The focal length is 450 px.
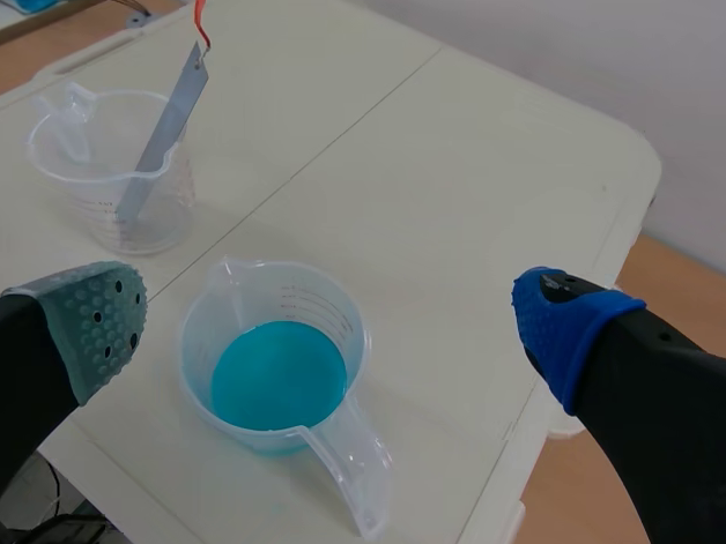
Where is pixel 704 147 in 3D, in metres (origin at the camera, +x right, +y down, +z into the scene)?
(0.443, -0.162, 0.571)

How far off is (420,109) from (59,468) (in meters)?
0.424

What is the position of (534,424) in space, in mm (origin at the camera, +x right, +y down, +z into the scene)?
(117, 104, 304)

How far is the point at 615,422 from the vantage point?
3.17 inches

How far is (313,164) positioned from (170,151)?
14.8 cm

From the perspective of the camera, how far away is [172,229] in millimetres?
342

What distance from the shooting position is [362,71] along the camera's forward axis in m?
0.495

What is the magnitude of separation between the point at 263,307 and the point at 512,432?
18.3 cm

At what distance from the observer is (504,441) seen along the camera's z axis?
29.5 cm

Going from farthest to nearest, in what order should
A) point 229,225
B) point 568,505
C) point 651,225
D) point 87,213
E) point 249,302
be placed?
point 651,225 > point 568,505 > point 229,225 > point 87,213 > point 249,302

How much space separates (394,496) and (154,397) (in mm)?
163

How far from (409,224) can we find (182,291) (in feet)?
0.617

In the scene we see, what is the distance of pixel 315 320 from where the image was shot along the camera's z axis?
28.0 centimetres

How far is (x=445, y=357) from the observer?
1.059 feet

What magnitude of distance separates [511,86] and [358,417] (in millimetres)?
438

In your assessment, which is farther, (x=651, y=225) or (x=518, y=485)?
(x=651, y=225)

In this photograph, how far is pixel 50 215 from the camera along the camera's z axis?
35.8cm

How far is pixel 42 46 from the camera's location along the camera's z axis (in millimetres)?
823

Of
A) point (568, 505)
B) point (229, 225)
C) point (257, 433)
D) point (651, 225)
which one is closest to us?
point (257, 433)

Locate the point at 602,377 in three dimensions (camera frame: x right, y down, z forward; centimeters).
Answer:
(4.5, 2.0, 8.4)

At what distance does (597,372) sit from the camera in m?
0.086

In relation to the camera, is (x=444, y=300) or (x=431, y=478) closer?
(x=431, y=478)

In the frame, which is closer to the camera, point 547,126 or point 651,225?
point 547,126
